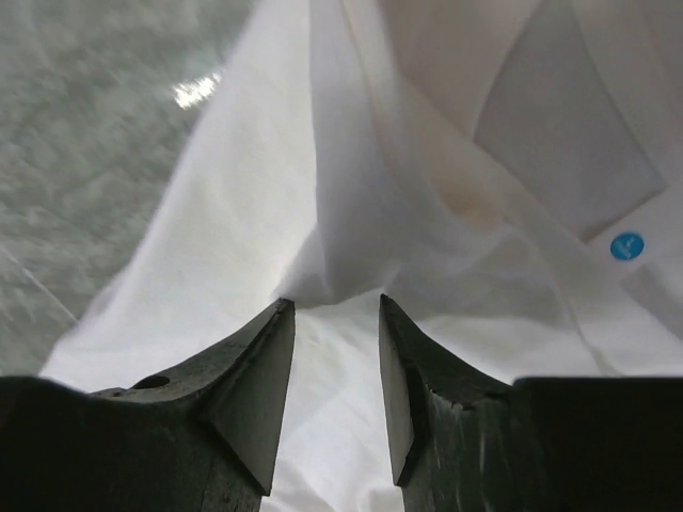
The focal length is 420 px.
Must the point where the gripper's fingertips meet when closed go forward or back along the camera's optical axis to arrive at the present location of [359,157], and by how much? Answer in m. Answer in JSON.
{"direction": "back", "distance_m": 0.029}

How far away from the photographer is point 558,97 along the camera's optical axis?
4.19 inches

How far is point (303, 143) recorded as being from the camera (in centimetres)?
12.6

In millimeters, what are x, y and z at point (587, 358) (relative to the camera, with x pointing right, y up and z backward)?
(82, -36, -144)

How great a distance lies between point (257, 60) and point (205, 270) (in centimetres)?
8.6

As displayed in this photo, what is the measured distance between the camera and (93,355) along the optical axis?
0.219 metres

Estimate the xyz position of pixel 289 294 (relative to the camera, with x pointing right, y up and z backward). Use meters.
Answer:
(-0.022, -0.015, -0.154)

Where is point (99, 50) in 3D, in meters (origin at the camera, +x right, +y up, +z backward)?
(-0.077, 0.063, -0.128)

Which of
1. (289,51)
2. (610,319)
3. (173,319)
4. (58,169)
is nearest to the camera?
(289,51)

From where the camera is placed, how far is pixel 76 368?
0.754ft

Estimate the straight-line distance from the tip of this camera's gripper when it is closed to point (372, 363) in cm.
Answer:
3.7

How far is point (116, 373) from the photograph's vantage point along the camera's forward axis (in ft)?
0.732

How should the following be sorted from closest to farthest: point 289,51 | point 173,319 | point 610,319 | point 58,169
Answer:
1. point 289,51
2. point 610,319
3. point 58,169
4. point 173,319

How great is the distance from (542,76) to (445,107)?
2.5 centimetres

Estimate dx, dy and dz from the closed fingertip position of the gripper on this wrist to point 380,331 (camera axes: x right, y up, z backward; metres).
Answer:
(0.017, -0.010, -0.006)

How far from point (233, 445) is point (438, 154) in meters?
0.088

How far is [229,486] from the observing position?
0.076m

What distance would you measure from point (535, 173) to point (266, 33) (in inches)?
3.32

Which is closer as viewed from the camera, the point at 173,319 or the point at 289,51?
the point at 289,51

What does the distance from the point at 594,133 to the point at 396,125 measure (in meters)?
0.052

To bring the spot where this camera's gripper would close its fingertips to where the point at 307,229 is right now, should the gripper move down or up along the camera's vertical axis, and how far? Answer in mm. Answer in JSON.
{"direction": "up", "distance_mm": 26}

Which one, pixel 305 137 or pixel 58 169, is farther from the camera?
pixel 58 169

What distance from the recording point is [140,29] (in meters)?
0.122

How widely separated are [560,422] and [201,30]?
0.129 meters

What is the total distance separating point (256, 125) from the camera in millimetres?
129

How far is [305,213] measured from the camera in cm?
13.8

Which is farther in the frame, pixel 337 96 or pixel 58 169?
pixel 58 169
